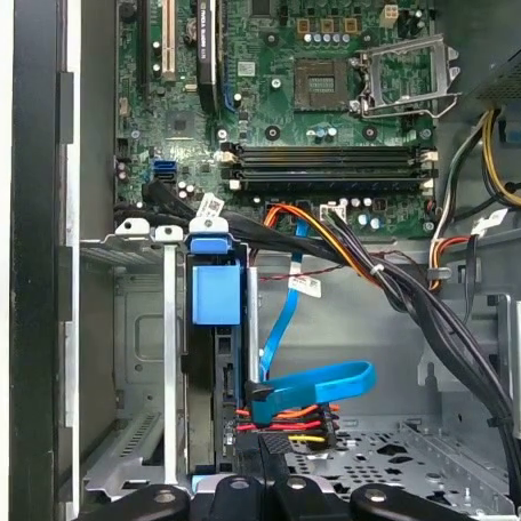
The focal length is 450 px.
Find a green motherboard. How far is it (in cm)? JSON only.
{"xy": [277, 46], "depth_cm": 35.1}
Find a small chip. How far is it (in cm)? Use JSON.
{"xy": [247, 67], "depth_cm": 35.0}
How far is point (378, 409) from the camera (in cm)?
35.8
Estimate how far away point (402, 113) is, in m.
0.34
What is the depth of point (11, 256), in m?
0.19
